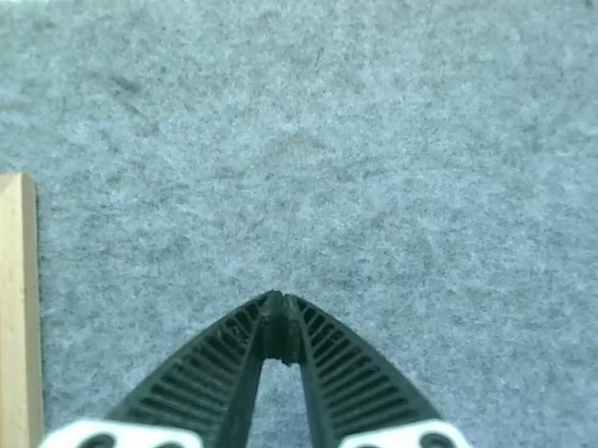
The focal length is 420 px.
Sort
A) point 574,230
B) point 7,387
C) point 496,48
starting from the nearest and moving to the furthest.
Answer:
point 7,387 → point 574,230 → point 496,48

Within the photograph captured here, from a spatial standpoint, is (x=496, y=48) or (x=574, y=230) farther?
(x=496, y=48)

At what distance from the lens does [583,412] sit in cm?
14.8

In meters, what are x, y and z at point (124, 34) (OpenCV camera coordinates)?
(-0.082, -0.085, 0.188)

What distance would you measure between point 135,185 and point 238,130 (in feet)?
0.154

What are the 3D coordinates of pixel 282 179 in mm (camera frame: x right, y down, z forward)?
(-11, -18, 169)

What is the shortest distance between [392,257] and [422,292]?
0.056 feet

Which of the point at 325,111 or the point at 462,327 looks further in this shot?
the point at 325,111

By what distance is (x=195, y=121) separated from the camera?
176 mm

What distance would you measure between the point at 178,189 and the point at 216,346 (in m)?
0.086

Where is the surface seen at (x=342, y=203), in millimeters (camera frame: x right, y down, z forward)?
(13, -8, 166)

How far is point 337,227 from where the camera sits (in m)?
0.163

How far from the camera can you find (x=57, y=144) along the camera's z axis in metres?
0.174

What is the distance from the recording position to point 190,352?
98 mm

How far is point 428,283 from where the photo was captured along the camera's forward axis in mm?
158

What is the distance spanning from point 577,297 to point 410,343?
0.065 metres

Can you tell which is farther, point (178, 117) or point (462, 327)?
point (178, 117)

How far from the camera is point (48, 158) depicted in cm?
17.3

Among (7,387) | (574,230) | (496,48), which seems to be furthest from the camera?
(496,48)

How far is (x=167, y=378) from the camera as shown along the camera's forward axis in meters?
0.091

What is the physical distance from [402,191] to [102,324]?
124 mm

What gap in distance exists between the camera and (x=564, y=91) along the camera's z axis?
0.180 metres

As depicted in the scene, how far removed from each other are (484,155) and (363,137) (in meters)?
0.049
